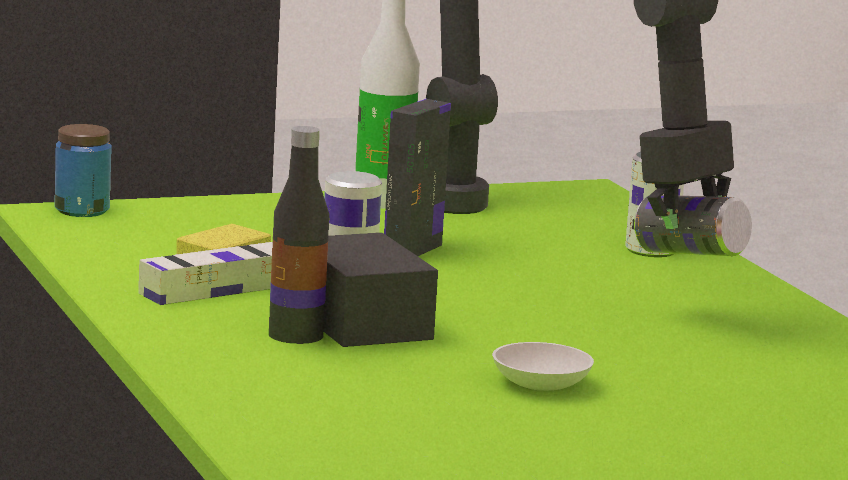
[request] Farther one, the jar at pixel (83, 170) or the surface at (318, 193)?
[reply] the jar at pixel (83, 170)
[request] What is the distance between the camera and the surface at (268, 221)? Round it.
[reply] 3.3 m
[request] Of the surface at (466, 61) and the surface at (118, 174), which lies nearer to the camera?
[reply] the surface at (466, 61)
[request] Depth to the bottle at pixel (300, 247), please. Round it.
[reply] 2.8 m
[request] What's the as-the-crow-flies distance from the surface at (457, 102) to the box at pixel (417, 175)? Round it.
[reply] 0.2 m
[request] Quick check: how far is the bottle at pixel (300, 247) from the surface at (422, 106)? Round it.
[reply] 0.4 m
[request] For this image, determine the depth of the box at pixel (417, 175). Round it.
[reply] 3.1 m
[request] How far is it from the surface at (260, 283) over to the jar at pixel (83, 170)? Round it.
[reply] 0.4 m
